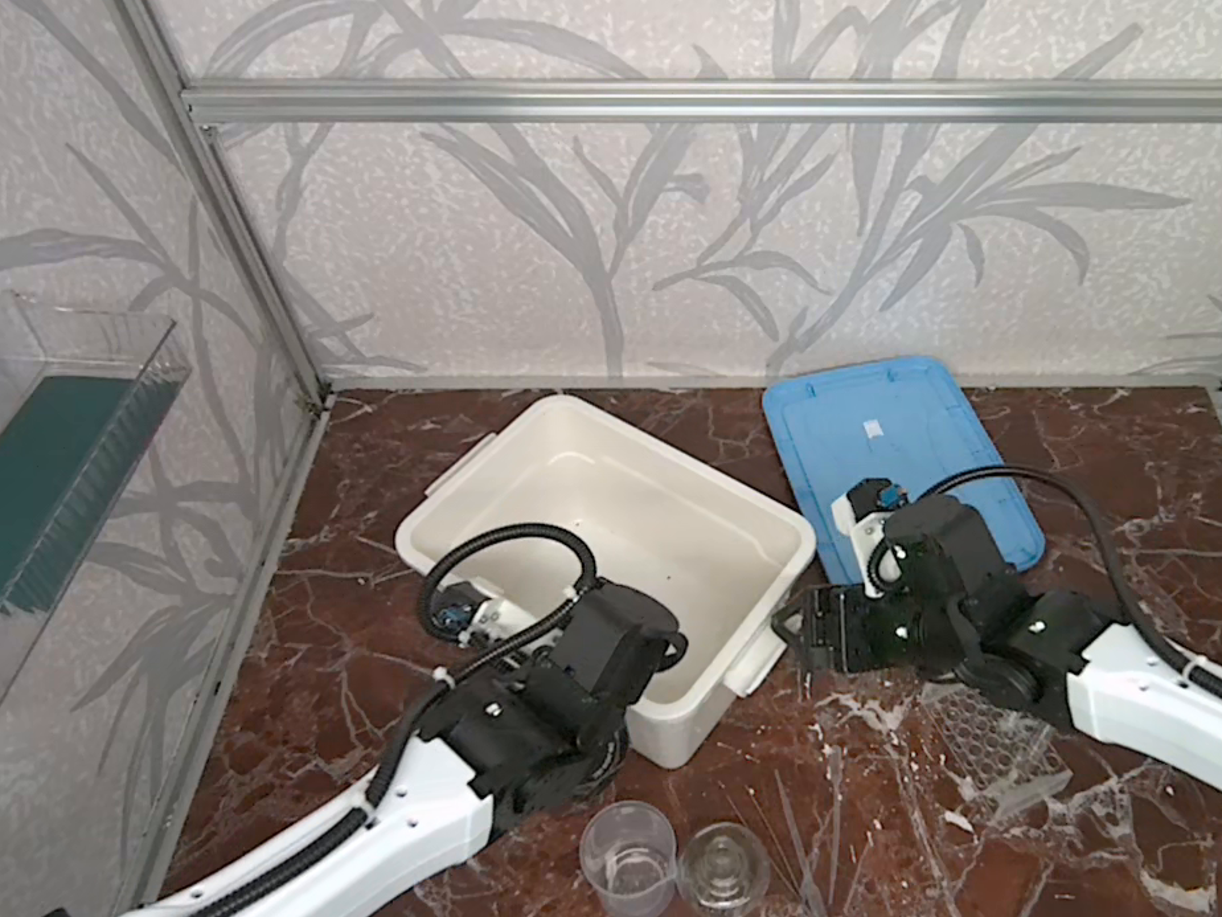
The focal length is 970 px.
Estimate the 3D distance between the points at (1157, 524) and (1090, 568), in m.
0.11
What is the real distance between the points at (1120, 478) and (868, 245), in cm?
40.9
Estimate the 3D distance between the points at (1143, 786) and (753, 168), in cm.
73.4
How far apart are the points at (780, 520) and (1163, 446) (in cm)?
56.6
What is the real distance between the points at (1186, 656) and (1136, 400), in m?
0.75
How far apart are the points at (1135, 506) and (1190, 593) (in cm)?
12.3
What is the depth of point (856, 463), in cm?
115.3
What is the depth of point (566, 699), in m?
0.60
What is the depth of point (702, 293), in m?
1.18
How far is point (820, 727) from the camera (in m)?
0.95
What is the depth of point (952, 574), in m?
0.64
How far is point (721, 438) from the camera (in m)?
1.19
